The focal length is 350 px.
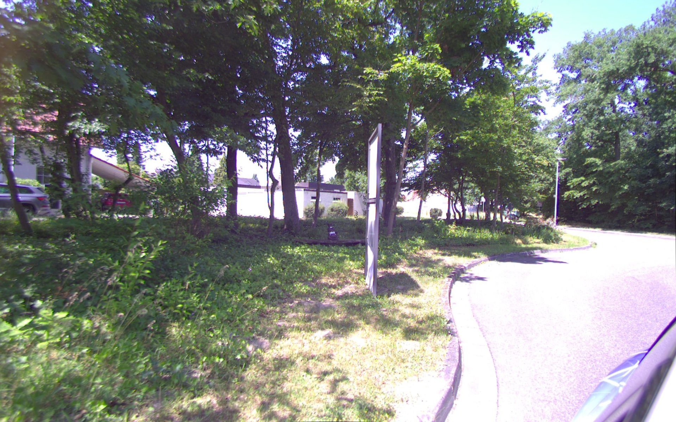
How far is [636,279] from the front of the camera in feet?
25.4

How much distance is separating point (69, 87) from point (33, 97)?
4.73 metres

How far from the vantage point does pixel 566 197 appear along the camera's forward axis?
3269cm

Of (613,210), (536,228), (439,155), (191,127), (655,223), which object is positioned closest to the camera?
(191,127)

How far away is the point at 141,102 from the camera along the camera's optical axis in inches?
160

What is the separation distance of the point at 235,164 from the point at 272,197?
1.80 m

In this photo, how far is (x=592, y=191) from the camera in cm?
3128

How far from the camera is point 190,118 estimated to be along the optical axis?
7963mm

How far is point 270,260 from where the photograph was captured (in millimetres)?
6781

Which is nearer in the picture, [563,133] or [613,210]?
[613,210]

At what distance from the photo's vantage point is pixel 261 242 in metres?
10.0

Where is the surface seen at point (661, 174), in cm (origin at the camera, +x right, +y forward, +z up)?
(2717, 2896, 260)

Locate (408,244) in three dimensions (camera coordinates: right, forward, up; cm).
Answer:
(251, 1177, -122)

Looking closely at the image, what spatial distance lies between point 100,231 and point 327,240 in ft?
21.6

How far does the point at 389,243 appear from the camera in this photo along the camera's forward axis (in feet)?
34.5

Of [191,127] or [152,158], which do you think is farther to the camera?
[152,158]

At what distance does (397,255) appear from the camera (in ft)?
28.4

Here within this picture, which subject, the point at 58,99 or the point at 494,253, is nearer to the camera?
the point at 58,99

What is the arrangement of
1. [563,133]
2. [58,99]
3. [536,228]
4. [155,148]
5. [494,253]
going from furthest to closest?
1. [563,133]
2. [536,228]
3. [155,148]
4. [494,253]
5. [58,99]

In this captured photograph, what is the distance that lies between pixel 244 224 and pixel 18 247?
7638 mm

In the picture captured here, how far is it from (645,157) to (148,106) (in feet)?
118

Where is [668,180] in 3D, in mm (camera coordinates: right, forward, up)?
(25105, 26205, 1902)

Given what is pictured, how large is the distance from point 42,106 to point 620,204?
37.7 meters
